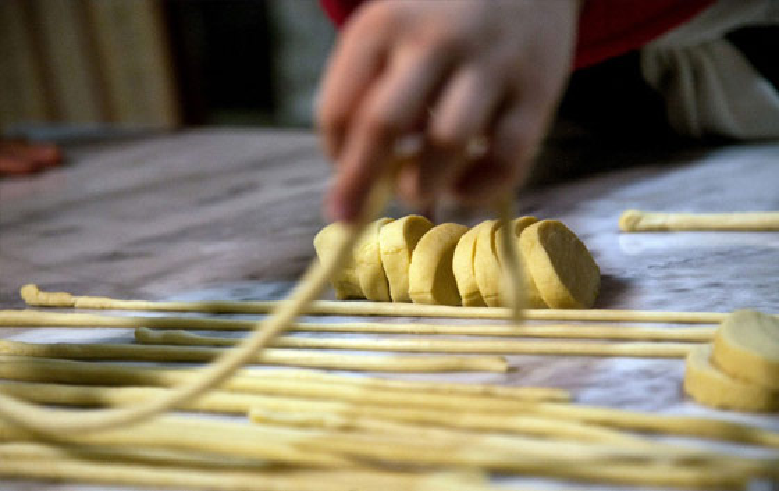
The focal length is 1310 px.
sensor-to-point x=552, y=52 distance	403 millimeters
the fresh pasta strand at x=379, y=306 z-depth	521 millimeters
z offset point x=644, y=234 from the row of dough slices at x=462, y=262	88 millimeters
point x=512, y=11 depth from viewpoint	395 millimeters
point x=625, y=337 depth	473 millimeters
